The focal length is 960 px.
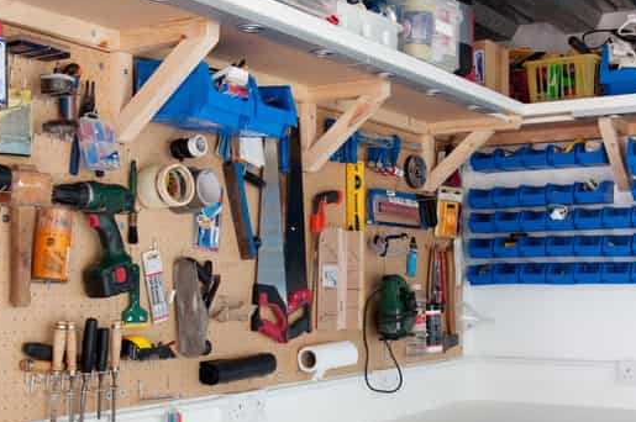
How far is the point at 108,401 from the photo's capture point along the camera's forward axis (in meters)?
2.16

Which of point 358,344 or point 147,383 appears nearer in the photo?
point 147,383

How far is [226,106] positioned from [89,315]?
0.57m

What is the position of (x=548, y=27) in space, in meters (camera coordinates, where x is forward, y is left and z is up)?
(3.85, -0.93, 0.74)

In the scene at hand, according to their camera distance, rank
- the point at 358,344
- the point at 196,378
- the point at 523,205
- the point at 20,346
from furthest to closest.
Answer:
the point at 523,205
the point at 358,344
the point at 196,378
the point at 20,346

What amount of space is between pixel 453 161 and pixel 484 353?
894 millimetres

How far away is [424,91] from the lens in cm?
284

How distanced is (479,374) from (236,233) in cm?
165

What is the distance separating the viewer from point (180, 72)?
210 centimetres

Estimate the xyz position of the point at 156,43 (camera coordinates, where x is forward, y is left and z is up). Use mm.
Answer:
(2156, 352, 365)

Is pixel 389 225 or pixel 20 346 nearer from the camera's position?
pixel 20 346

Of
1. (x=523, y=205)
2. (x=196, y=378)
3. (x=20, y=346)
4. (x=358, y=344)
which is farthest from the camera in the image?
(x=523, y=205)

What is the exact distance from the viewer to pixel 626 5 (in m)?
3.58

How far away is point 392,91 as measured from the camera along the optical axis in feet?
9.44

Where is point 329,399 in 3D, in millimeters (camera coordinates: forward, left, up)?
(2909, -34, -578)

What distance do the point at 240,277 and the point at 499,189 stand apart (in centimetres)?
145

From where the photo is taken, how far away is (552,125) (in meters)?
3.57

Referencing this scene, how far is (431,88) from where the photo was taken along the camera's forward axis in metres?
2.78

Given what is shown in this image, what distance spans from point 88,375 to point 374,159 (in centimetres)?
141

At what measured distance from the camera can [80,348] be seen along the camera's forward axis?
2092 mm

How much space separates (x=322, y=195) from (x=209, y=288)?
0.61m

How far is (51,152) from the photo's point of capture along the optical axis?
2087mm

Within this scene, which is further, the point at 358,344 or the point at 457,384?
the point at 457,384
